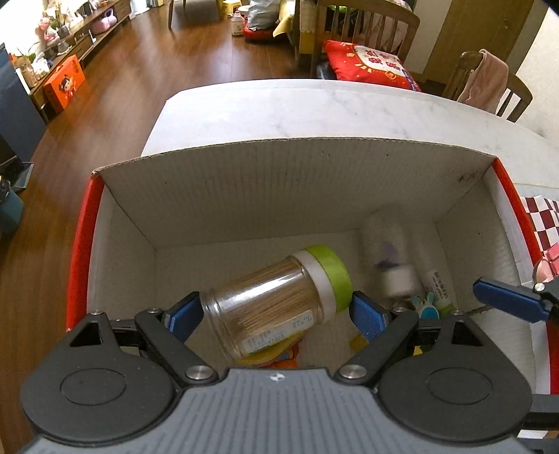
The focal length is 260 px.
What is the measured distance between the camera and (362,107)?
0.317 metres

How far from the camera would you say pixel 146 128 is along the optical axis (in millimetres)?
1304

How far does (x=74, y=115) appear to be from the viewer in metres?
1.379

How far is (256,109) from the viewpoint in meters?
0.302

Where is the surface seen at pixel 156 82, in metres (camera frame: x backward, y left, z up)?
(-1.531, 0.877, 1.101)

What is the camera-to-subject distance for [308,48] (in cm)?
142.1

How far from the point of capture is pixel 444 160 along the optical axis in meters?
0.152

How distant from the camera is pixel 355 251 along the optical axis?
21.8cm

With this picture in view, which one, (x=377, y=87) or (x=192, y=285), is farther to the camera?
(x=377, y=87)

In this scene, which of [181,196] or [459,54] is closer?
[181,196]

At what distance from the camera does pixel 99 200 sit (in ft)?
0.393

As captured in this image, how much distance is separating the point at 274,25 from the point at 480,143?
210.2cm

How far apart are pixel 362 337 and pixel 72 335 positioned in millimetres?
182

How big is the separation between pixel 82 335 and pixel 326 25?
170.0 cm

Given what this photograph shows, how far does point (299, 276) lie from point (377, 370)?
0.077m

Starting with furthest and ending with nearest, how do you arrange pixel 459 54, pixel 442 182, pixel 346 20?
pixel 459 54 > pixel 346 20 > pixel 442 182

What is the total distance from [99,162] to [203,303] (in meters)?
1.499

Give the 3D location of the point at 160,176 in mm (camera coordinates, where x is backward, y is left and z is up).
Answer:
(-136, 66, 32)

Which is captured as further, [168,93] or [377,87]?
[168,93]

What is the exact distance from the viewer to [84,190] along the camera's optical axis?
43.52 inches

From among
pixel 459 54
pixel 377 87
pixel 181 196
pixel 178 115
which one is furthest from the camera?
pixel 459 54

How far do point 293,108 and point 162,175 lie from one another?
0.746 ft

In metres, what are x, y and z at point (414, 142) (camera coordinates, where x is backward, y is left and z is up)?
(-0.139, -0.085, 0.056)
